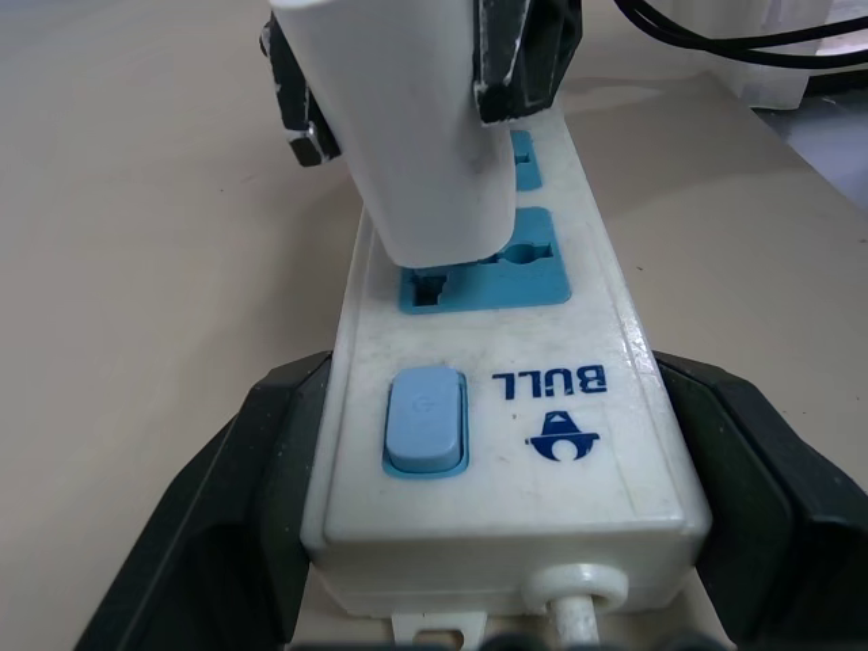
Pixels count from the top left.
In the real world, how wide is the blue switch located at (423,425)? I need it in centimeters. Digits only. 1.2
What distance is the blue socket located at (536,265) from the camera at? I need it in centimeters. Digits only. 10.8
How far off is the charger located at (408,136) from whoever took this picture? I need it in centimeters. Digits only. 7.1
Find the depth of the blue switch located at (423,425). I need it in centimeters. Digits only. 8.1
